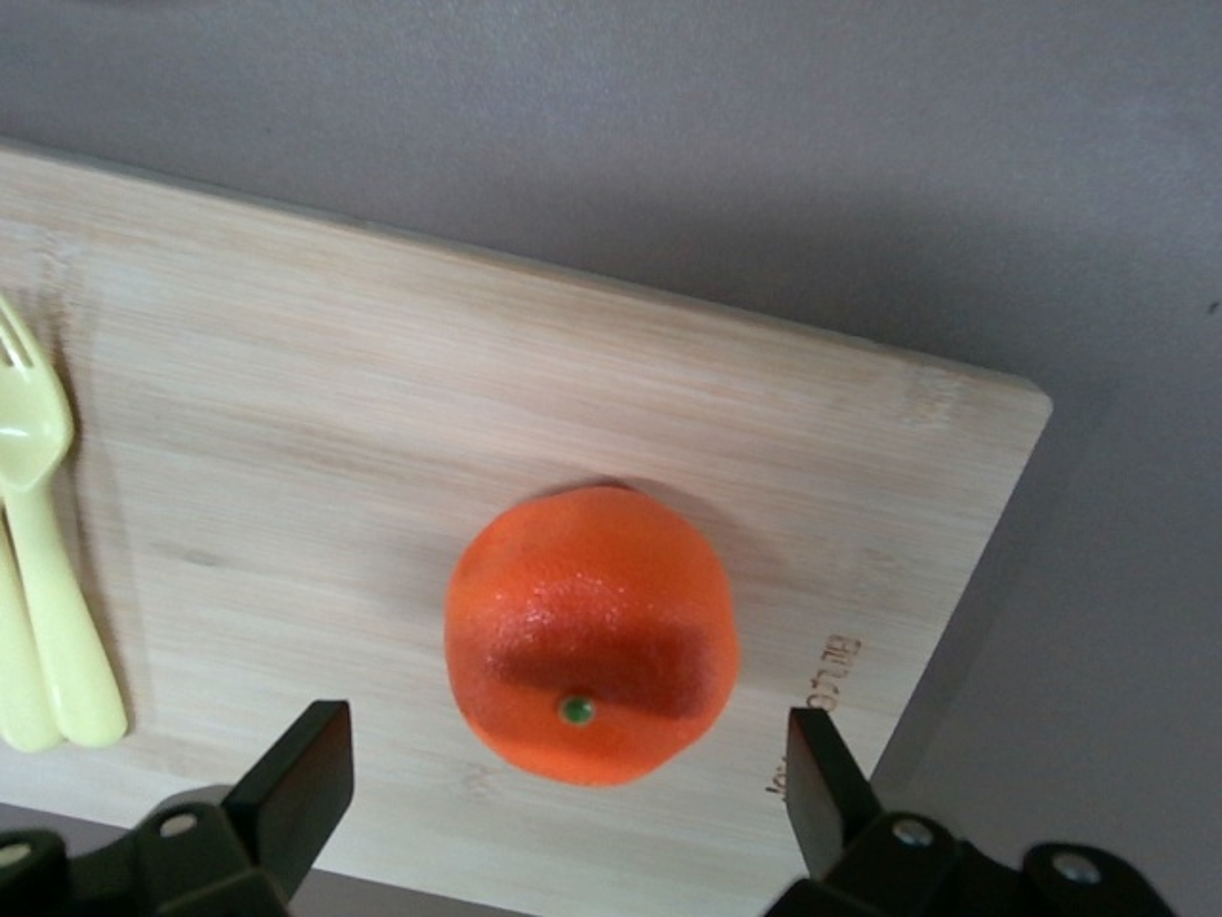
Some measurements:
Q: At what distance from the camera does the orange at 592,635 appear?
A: It's about 0.163 m away.
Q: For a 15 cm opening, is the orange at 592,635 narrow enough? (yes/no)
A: yes
